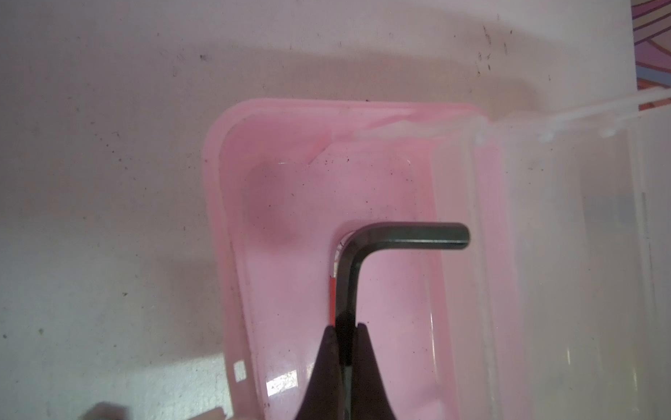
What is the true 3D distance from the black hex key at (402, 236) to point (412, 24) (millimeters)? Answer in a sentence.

The segment joining the black hex key at (402, 236) and point (412, 24) has a length of 205mm.

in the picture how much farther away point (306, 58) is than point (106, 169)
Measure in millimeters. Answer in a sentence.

The depth of point (306, 58) exceeds that of point (106, 169) by 39mm.

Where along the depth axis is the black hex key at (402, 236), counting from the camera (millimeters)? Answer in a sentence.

From the viewpoint of this photo, the black hex key at (402, 236) is 87mm away.

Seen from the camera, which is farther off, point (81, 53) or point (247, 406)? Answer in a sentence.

Of point (81, 53) and point (247, 406), the camera is farther from point (81, 53).

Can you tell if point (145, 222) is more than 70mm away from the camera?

Yes.

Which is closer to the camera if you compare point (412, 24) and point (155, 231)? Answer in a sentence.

Comparing point (412, 24) with point (155, 231), the nearer to the camera is point (155, 231).

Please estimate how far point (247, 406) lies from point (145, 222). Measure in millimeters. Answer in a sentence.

The 3D distance between point (247, 406) and point (145, 222) comes to 109mm.

